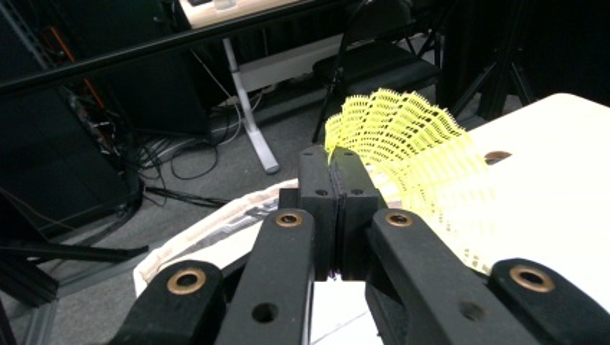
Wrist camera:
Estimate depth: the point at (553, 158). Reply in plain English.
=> The depth of the point at (553, 158) is 0.45 m.
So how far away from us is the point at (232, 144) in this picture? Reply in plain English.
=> The estimated depth of the point at (232, 144) from the camera is 1.74 m.
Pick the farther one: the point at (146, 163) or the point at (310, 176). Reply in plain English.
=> For the point at (146, 163) versus the point at (310, 176), the deeper object is the point at (146, 163).
